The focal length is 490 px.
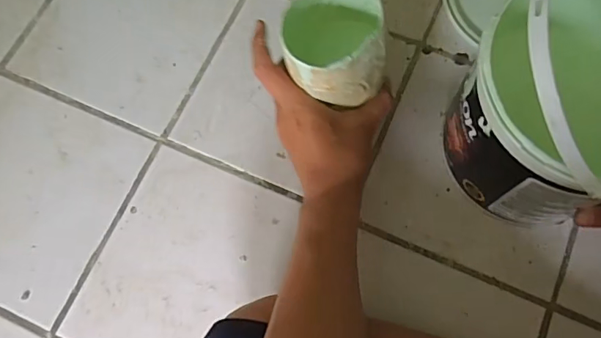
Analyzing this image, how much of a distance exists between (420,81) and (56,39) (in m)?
0.43

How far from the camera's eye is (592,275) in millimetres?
466

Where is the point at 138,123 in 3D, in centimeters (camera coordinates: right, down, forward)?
(-17.7, -5.0, 55.7)

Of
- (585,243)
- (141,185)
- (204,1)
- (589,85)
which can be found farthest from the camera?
(204,1)

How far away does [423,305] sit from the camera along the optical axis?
47.0 centimetres

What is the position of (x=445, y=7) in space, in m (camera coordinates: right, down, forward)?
(0.168, -0.187, 0.554)

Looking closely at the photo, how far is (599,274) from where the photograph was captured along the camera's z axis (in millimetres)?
465

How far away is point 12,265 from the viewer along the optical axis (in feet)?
1.75

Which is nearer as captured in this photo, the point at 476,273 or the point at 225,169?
the point at 476,273

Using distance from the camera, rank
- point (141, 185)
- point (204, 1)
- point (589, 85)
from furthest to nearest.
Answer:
point (204, 1), point (141, 185), point (589, 85)

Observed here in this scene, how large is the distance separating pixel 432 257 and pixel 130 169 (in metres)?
0.33

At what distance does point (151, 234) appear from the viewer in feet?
1.72

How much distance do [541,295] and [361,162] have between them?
0.747 ft

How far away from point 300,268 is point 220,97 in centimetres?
26.0

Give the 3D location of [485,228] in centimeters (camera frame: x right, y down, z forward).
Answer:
(18.7, 6.0, 48.8)

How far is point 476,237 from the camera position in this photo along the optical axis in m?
0.49

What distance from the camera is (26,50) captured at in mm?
606

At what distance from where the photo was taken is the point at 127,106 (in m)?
0.56

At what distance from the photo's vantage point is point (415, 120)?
0.53 meters

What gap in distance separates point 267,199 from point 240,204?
28mm

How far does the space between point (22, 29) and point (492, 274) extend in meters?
0.60

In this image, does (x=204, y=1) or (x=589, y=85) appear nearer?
(x=589, y=85)

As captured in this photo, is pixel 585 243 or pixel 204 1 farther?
pixel 204 1
